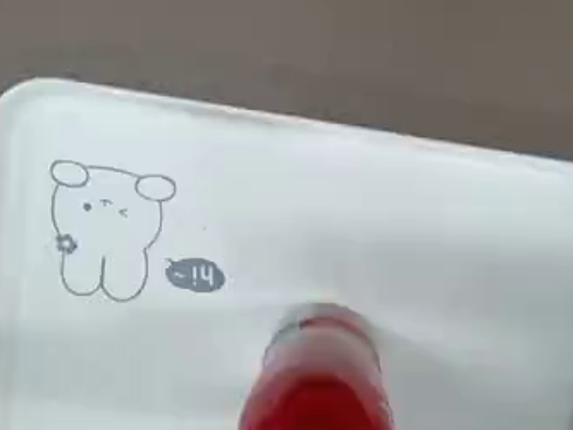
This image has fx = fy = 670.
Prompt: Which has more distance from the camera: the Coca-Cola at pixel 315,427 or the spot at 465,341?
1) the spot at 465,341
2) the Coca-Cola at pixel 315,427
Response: 1

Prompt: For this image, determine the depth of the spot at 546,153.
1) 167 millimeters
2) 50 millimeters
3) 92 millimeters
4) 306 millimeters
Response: 4

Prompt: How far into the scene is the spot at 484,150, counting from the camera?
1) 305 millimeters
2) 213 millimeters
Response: 1

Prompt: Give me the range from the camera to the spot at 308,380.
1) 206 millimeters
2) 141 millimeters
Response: 1

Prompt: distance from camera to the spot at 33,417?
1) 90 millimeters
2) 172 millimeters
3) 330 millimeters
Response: 3

